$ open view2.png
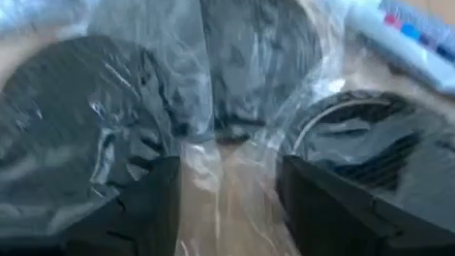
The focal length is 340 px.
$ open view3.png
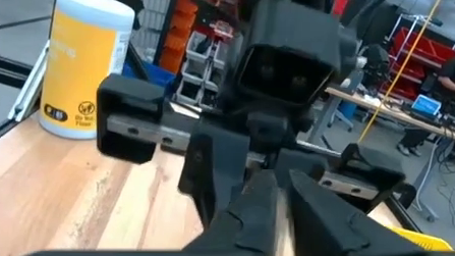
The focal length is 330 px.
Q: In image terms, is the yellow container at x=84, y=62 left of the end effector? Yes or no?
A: yes
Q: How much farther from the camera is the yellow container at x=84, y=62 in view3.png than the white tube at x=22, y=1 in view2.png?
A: 313 millimeters
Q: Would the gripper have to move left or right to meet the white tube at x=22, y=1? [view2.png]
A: left
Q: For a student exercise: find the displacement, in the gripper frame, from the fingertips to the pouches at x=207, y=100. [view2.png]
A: 7 millimeters left, 17 millimeters up, 19 millimeters forward
